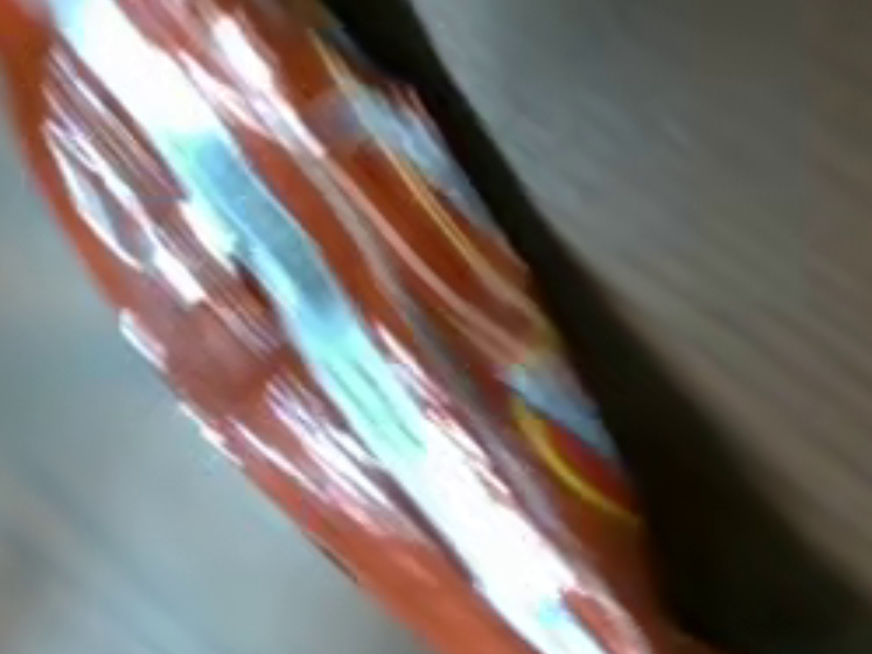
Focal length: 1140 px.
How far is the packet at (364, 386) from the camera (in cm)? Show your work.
Real size: about 4.7 cm
Edges: (246, 475), (524, 267)
Size in the image = sqrt((524 - 246)^2 + (475 - 267)^2) = 347 px
Distance = focal length * real size / size in the image = 1140 * 4.7 / 347 = 15.4 cm
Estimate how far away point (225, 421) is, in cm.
15.5
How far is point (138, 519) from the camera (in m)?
0.210
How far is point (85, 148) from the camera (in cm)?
14.4
